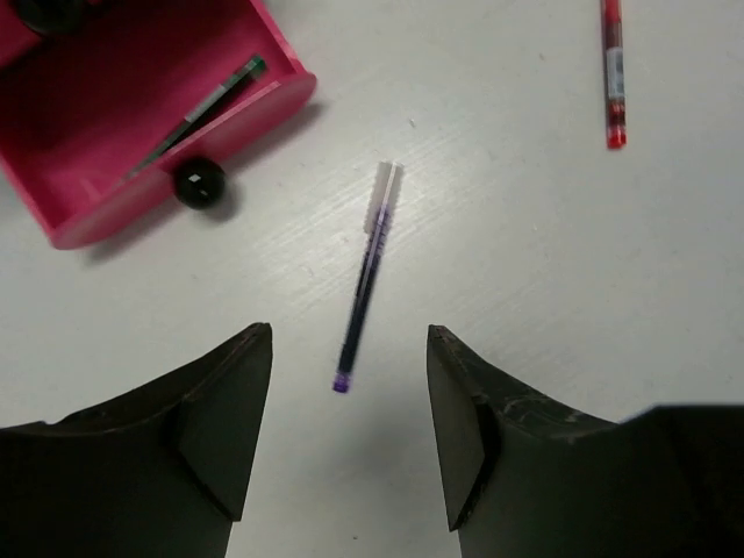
Prompt: Tell me how much farther the gripper must advance to line up with the black knob located at (x=200, y=180). Round it. Don't use digits.
Response: Twelve centimetres.

Prompt: Would you say the red pen is less than 45 centimetres from the gripper's fingertips? Yes or no?
Response: Yes.

Prompt: gripper has to go right for the black knob located at (x=200, y=180)? Yes or no?
Response: No.

